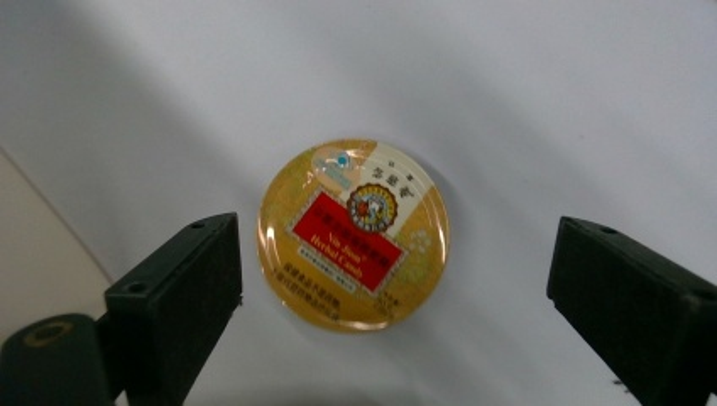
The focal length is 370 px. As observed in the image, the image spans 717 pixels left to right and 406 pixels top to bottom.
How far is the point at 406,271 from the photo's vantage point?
0.13 m

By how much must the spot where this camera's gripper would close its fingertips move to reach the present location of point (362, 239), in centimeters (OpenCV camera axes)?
(-0.7, 0.7, 2.1)

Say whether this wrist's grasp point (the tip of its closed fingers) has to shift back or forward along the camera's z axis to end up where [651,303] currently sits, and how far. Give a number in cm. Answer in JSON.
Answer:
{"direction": "back", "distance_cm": 4.7}

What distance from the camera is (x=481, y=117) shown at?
0.533 feet

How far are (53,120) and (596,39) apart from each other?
0.796 ft

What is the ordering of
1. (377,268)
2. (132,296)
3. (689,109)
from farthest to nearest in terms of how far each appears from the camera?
1. (689,109)
2. (377,268)
3. (132,296)

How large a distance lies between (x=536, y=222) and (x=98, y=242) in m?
0.19

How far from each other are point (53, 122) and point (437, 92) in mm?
166

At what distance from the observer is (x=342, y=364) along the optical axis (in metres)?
0.15

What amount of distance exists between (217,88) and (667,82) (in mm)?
202

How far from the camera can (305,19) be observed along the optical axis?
6.39 inches

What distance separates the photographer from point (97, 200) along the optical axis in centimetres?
15.5

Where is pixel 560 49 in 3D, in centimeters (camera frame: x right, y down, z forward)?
(9.2, -6.9, 16.6)

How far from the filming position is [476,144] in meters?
0.16

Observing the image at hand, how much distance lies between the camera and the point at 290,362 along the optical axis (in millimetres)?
153

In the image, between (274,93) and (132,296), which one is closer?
(132,296)

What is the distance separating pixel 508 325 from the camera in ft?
0.51

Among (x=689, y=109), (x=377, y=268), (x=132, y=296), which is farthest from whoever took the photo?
(x=689, y=109)

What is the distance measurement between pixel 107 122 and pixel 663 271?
19.2cm

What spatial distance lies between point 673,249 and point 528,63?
0.10m

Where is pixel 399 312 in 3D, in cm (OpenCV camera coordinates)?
(1.5, 3.9, 13.3)

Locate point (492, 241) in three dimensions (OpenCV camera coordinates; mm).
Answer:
(58, 17, 159)

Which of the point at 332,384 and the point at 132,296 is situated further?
the point at 332,384

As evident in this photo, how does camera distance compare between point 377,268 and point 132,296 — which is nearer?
point 132,296

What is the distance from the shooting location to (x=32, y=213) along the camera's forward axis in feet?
0.50

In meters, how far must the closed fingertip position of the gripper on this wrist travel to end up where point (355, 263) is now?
0.03

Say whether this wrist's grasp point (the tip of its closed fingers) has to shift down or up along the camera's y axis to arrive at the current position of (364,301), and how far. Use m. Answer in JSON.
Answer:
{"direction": "down", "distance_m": 0.029}
